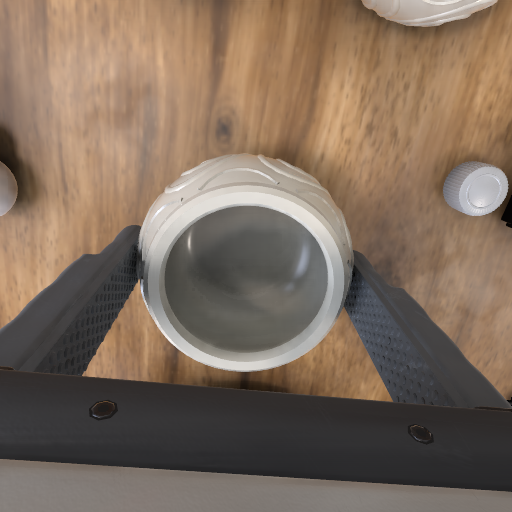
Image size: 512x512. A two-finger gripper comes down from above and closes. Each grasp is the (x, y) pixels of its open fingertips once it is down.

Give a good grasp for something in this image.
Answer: [[450, 226], [491, 144]]

